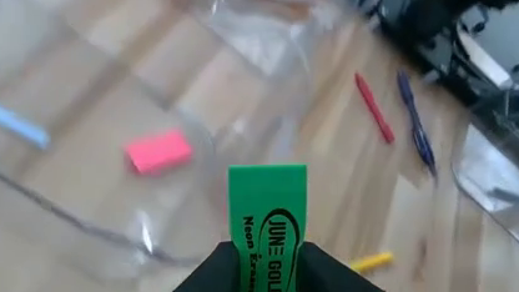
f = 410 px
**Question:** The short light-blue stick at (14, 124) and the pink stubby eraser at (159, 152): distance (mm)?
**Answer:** around 93 millimeters

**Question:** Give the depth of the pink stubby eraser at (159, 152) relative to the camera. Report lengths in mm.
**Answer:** around 289 millimeters

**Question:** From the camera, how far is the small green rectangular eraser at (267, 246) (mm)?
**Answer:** around 100 millimeters

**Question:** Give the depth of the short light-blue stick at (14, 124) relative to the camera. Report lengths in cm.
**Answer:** around 25.2 centimeters

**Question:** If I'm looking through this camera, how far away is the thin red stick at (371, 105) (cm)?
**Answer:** around 44.0 centimeters

